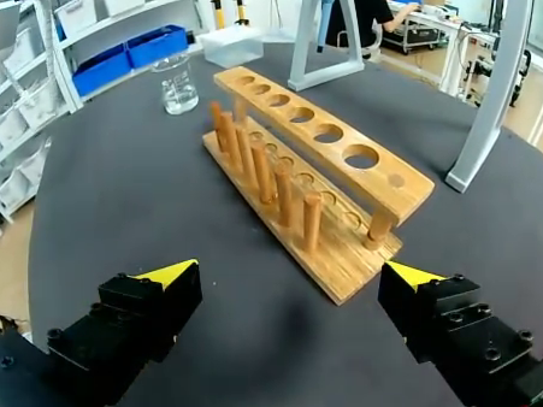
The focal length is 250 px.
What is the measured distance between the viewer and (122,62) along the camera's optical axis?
4.067 feet

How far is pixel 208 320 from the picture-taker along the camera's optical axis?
0.173 meters

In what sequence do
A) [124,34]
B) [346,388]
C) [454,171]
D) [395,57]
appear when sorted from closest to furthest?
1. [346,388]
2. [454,171]
3. [124,34]
4. [395,57]

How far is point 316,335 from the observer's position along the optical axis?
15.8 centimetres

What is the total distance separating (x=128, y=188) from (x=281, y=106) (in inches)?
8.32

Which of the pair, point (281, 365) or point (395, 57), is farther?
point (395, 57)

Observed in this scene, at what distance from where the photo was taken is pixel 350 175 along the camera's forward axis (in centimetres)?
13.4

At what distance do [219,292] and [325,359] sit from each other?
9.3 cm

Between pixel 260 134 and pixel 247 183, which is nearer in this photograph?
pixel 247 183

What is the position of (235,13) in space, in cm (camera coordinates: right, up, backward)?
(-37.1, 170.7, -183.1)

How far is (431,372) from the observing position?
121 mm

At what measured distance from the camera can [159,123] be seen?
36.4 cm

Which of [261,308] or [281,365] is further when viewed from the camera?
[261,308]

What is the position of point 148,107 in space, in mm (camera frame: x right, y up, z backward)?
(-234, 171, -412)

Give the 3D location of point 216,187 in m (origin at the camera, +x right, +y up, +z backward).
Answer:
(-0.058, 0.016, -0.259)

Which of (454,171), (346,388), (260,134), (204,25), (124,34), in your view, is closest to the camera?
(346,388)

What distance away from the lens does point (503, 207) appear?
0.615 ft

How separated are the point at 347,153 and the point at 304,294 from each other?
0.345 feet

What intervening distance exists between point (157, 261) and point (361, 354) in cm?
18.1

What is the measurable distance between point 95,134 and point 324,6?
44.2cm

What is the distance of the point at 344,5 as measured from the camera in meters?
0.310

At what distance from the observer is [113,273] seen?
0.664ft

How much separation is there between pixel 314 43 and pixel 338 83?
0.263 metres
